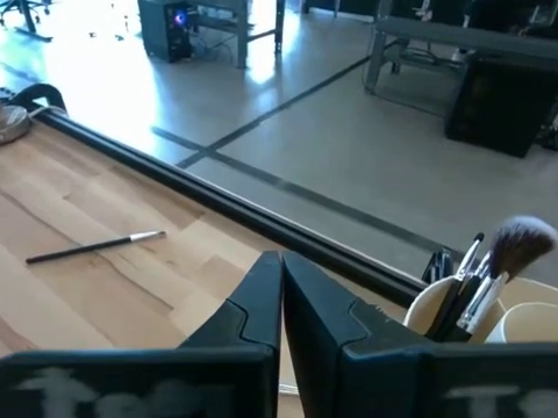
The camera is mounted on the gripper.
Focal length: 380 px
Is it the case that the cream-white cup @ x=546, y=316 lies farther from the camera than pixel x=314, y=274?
yes

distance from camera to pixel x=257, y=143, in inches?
about 88.3 inches

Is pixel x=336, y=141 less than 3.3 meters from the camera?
yes

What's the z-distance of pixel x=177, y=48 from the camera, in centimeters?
about 324.8 centimeters

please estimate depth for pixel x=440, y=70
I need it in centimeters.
about 275.9 centimeters

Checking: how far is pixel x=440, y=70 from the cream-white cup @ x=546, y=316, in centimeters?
about 292.6 centimeters

